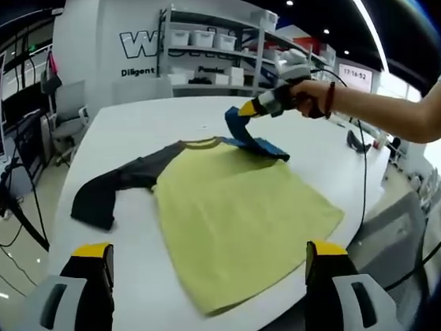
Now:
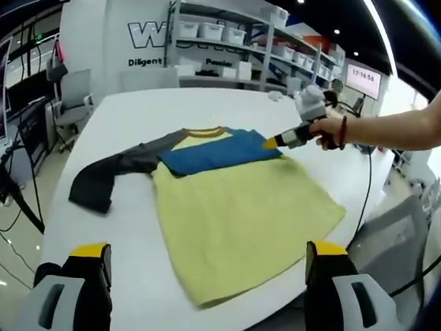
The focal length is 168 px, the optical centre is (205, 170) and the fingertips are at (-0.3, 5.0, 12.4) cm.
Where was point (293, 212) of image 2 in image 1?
[291, 219]
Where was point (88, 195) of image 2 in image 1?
[90, 212]
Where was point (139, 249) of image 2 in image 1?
[144, 263]
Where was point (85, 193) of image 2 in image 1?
[87, 209]
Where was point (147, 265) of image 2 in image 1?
[153, 277]
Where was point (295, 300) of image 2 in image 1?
[298, 303]
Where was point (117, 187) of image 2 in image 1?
[118, 203]
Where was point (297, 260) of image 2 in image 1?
[298, 265]
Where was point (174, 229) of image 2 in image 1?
[177, 242]
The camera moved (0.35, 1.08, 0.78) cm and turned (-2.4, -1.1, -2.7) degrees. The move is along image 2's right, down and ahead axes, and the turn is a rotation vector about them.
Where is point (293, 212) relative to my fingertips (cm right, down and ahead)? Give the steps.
In image 1: (291, 219)
Lens distortion: too large to triangulate
Estimated depth ≈ 28.0 cm
Right of the camera ≈ 16.5 cm
Down from the camera ≈ 8.0 cm
Offset = (right, down, depth) - fingertips = (16.5, 8.0, 28.0) - (-0.3, 5.0, 12.4) = (16.8, 3.0, 15.6) cm
If I closed now, would that point be between the fingertips? no
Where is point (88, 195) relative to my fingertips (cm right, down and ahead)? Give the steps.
In image 1: (90, 212)
Lens distortion: too large to triangulate
Estimated depth ≈ 25.6 cm
Right of the camera ≈ -21.9 cm
Down from the camera ≈ 4.6 cm
Offset = (right, down, depth) - fingertips = (-21.9, 4.6, 25.6) - (-0.3, 5.0, 12.4) = (-21.6, -0.4, 13.2) cm
If I closed now, would that point be between the fingertips? no
